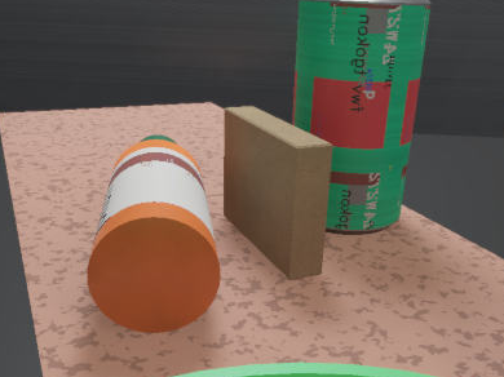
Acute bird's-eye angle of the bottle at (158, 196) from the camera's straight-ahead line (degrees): 9
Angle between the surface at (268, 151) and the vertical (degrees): 0
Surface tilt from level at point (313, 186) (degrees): 90
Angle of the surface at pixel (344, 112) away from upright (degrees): 0
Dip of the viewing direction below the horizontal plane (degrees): 19
